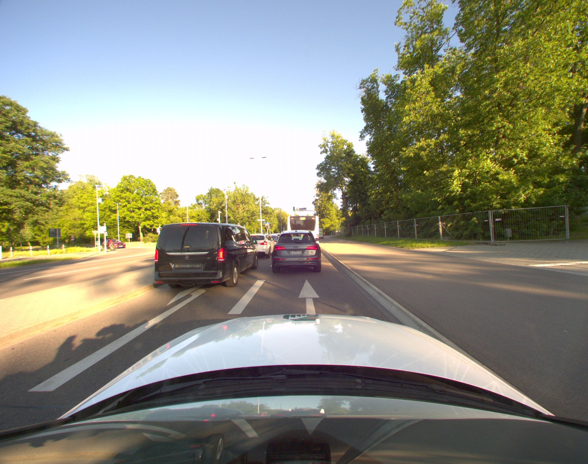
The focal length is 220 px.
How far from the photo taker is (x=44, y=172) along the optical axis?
2808 cm

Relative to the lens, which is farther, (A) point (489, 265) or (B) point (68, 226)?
(B) point (68, 226)

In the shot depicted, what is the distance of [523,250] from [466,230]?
17.4 feet

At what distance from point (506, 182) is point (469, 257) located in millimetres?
8324

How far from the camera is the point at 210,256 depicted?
5.56 meters

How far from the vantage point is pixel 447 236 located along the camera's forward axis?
16.0 meters

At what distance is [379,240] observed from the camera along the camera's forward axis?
68.7 ft

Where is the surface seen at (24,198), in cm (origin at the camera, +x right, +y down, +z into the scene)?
(-3207, -372, 2578)

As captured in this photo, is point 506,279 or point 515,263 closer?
point 506,279

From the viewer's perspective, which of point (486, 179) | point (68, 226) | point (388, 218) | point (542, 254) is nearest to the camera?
point (542, 254)

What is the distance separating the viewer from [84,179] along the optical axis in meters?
70.3

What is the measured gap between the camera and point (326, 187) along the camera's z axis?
143 feet

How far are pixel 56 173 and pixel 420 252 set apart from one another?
138ft

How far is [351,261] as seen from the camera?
9828 mm

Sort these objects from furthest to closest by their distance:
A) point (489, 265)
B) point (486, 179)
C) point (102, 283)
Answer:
point (486, 179), point (489, 265), point (102, 283)

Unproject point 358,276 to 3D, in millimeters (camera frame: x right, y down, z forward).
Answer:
(1845, 1382, 6692)

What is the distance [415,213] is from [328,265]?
17.2 meters

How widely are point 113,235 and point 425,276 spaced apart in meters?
86.3

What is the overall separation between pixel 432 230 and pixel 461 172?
4.76m

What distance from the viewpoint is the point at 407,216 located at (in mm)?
23529

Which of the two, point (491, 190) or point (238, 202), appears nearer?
point (491, 190)

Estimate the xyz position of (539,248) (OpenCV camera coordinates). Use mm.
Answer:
(10884, 784, 9917)

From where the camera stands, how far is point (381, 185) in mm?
28472
